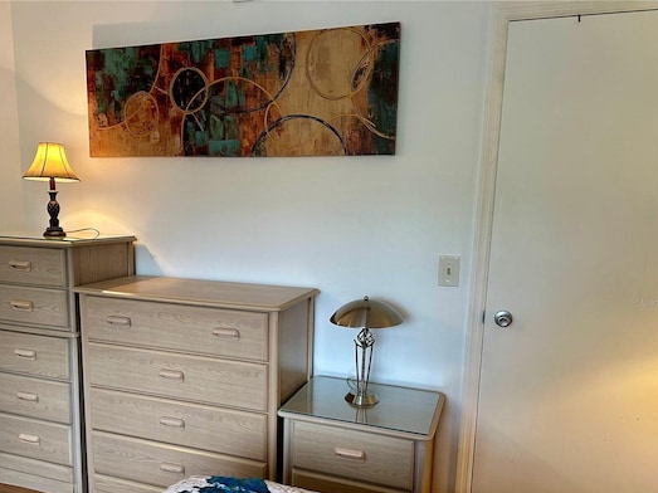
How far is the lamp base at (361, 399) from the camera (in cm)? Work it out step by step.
Opposite edges: (344, 398), (378, 402)
Physical size ≈ 13.4 cm
Size in the image = √((378 − 344)² + (402 − 398)²) = 34 px
Focal length ≈ 550 px
Distance = focal length × physical size / size in the image = 550 × 13.4 / 34 = 216.8 cm
